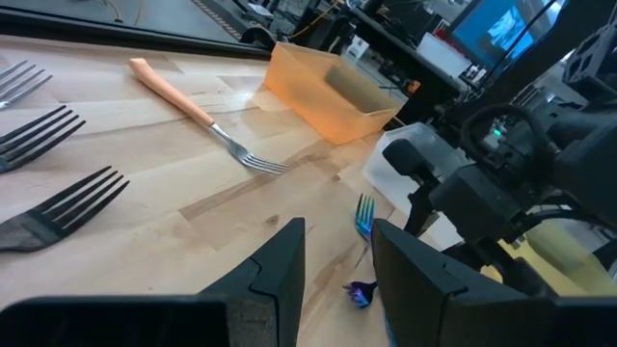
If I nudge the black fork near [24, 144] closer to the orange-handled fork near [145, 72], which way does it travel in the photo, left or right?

right

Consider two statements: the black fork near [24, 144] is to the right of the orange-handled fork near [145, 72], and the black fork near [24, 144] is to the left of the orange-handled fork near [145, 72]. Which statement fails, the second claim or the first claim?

the first claim

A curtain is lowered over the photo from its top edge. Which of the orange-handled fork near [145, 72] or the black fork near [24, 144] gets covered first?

the orange-handled fork

